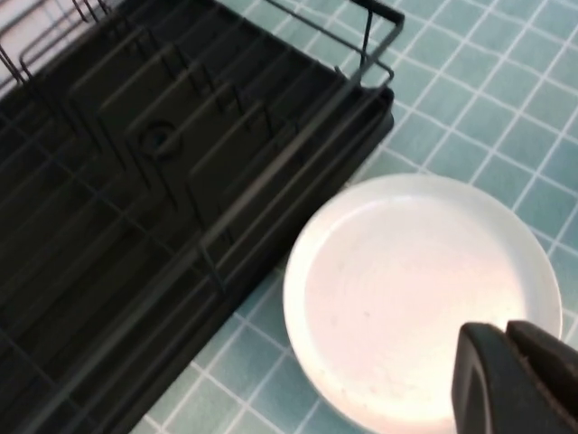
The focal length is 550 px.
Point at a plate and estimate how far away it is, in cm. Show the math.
Location: (406, 289)
Endpoints: (315, 387), (507, 209)
Size in pixels = √((507 − 315)² + (387 − 209)²) = 262 px
True size ≈ 19.1 cm
Depth = focal length × true size ÷ size in pixels = 550 × 19.1 ÷ 262 = 40.1 cm
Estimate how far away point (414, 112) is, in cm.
48.8
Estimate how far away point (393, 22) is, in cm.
39.8
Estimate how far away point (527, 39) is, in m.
0.52
